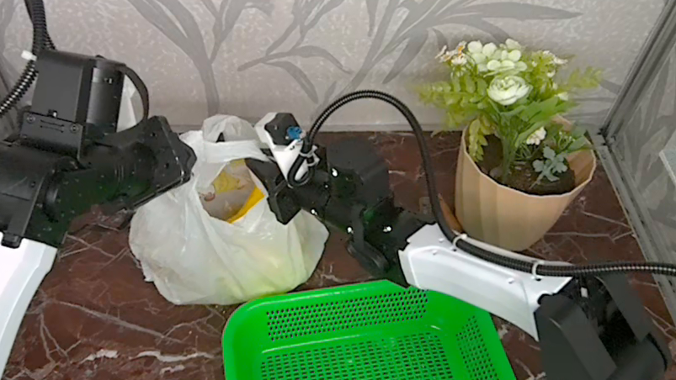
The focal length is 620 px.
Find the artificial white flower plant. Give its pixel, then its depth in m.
(509, 99), 0.857 m
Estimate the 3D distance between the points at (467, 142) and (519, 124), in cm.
8.4
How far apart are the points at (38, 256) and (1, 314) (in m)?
0.044
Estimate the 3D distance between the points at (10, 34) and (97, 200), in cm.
71.2
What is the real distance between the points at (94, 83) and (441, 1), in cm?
74.4
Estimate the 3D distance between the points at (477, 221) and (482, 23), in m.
0.357
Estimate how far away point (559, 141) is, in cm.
97.7
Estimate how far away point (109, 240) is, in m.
1.068
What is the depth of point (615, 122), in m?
1.231
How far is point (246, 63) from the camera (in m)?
1.154
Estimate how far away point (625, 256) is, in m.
1.055
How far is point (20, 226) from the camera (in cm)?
41.1
